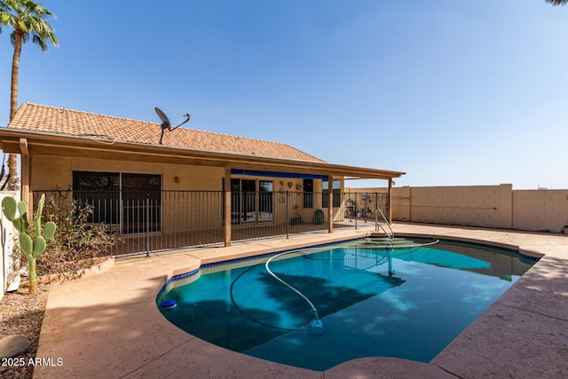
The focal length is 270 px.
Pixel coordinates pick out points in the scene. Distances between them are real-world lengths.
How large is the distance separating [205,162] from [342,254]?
7.31 m

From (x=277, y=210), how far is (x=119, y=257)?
35.8ft

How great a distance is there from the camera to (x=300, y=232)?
15.4 m

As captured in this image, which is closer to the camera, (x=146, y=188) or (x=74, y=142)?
(x=74, y=142)

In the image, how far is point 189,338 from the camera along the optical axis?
3.95 m

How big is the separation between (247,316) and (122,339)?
2.84 meters

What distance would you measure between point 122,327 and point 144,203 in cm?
963

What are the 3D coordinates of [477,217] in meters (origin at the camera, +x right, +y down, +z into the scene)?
(13.07, 1.92, 17.97)

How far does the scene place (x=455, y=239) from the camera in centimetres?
1370

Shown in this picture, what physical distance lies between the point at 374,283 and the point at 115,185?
1176cm

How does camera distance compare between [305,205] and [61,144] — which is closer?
[61,144]

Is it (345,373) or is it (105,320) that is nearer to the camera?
(345,373)

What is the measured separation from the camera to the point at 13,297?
217 inches

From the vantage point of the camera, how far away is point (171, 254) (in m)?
9.66

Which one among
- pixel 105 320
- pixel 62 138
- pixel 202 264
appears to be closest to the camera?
pixel 105 320

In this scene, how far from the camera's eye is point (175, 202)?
13.8 metres

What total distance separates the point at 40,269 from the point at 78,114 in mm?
10867

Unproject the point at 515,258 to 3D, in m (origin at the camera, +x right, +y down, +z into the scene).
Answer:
(9.38, 2.81, 10.77)

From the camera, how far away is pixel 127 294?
5.80 m

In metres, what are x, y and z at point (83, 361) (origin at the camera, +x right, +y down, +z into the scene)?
(-2.56, 2.20, 3.39)

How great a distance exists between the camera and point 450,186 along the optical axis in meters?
19.1

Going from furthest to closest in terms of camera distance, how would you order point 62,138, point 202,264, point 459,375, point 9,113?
point 9,113, point 202,264, point 62,138, point 459,375

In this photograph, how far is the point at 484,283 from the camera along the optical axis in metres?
8.40
